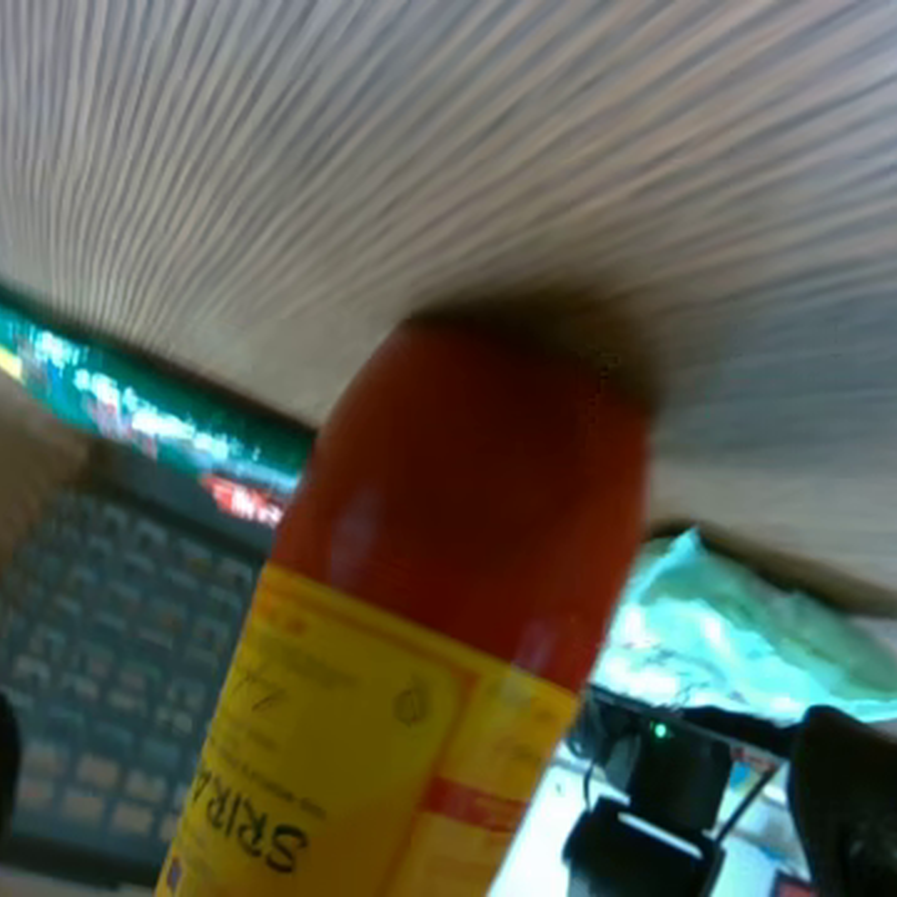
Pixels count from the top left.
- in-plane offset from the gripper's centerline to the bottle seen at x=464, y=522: Right 0.9 cm, then up 1.2 cm
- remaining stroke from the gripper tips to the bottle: 3.1 cm
